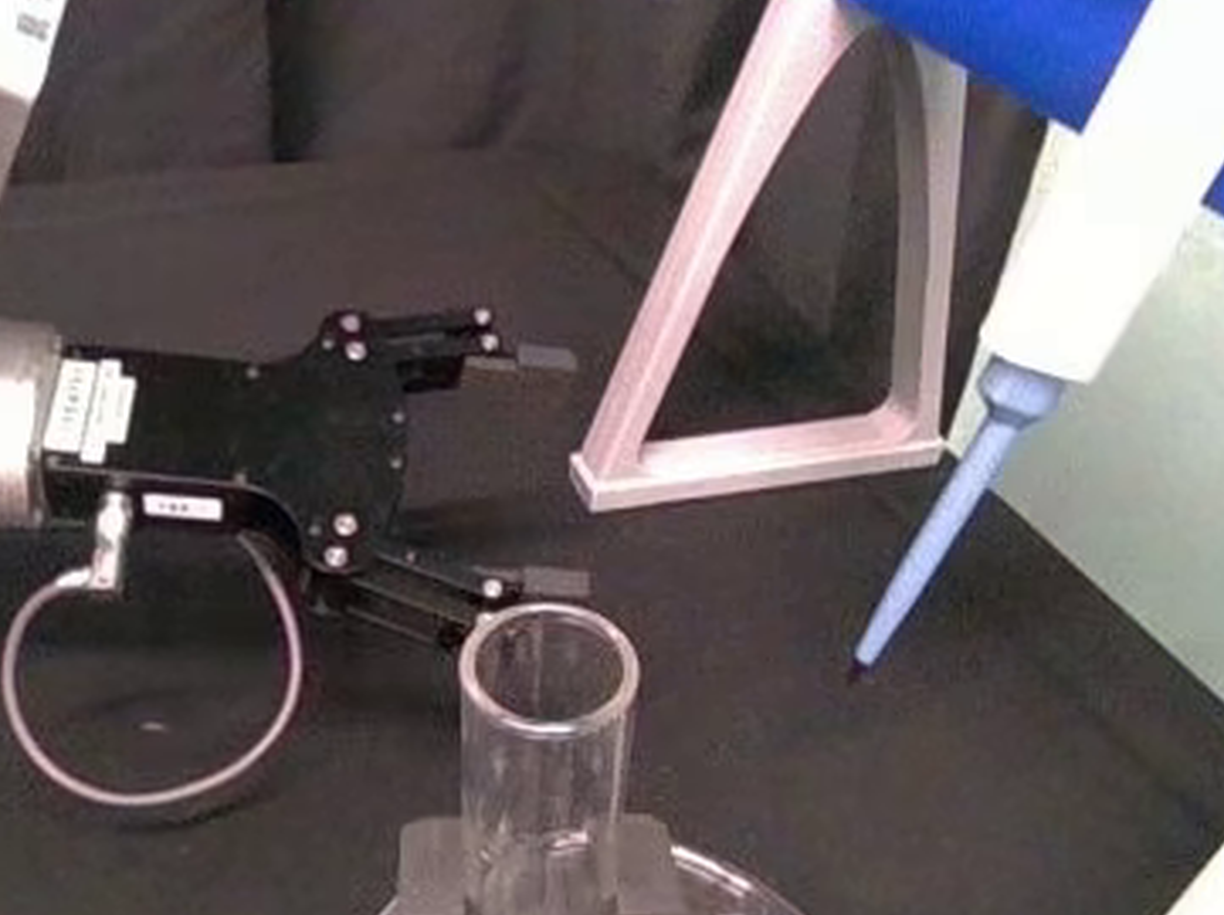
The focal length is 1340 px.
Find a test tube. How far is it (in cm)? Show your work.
Location: (550, 672)
Opposite edges: (466, 867), (615, 867)
Size in pixels = 615 - 466 = 149 px
Real size ≈ 1.6 cm
Depth = focal length * real size / size in pixels = 1340 * 1.6 / 149 = 14.4 cm
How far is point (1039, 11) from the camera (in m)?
0.355
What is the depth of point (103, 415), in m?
0.356
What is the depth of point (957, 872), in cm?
40.0
